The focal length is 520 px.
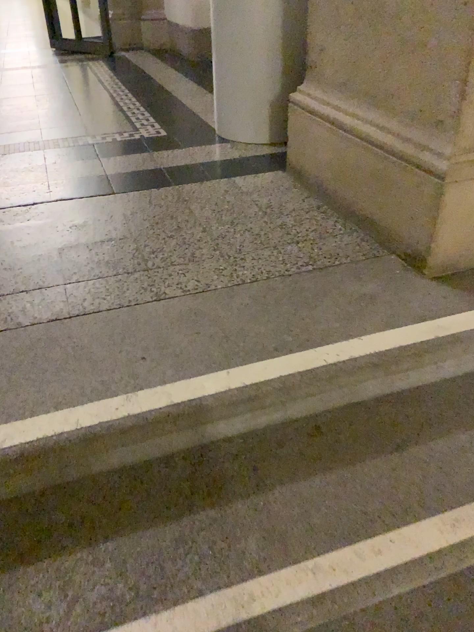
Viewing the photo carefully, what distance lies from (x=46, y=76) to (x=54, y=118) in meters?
1.35

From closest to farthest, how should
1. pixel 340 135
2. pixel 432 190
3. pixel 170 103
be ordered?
pixel 432 190 < pixel 340 135 < pixel 170 103

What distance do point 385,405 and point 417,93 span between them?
2.30 ft

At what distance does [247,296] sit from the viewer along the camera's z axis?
47.5 inches

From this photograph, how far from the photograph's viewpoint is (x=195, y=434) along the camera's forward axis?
1014mm

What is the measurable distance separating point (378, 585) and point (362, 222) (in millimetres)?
951

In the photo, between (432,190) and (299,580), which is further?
(432,190)

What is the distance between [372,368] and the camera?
3.35 ft

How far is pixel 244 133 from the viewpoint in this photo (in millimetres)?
2156

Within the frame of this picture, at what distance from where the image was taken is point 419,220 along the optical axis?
1.21 metres

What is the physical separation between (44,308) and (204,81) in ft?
9.81

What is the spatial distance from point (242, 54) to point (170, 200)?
72 cm

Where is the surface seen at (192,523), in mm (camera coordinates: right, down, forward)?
(-74, 364, 892)

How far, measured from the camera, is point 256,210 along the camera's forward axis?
1630mm

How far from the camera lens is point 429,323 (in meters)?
1.09

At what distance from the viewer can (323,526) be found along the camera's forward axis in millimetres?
882

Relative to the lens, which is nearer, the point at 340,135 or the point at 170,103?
the point at 340,135

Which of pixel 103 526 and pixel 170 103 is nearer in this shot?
pixel 103 526

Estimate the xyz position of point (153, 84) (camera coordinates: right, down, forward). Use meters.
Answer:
(-0.57, -1.55, 3.61)

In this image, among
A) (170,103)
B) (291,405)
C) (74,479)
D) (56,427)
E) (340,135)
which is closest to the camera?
(56,427)

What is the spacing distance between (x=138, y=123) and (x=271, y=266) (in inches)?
64.5

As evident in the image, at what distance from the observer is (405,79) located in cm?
122

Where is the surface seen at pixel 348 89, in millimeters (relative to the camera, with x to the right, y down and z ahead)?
(314, -617, 1468)
